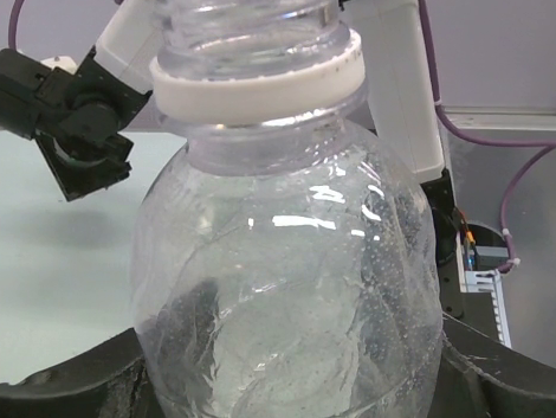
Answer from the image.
Prompt: Pick the nearer of the surface at 470,147 and the surface at 450,308.
Options: the surface at 450,308 | the surface at 470,147
Response: the surface at 450,308

Prompt: Estimate depth: the surface at 211,265.
Options: 28 centimetres | 57 centimetres | 14 centimetres | 7 centimetres
Response: 7 centimetres

Prompt: What's the front-to-back distance from the surface at 479,351 to the surface at 103,319, relative to the camera?
Options: 48 centimetres | 11 centimetres | 29 centimetres | 17 centimetres
Response: 48 centimetres

Prompt: Is the surface at 115,31 less than 90 centimetres away from where the picture was taken?
Options: No | Yes
Response: Yes

Prompt: In this picture, how far from the camera is the surface at 517,23?
Options: 33 centimetres | 66 centimetres
Response: 66 centimetres

Prompt: The surface at 115,31 from the surface at 450,308, distance?
Options: 27 centimetres | 107 centimetres | 67 centimetres | 43 centimetres
Response: 43 centimetres

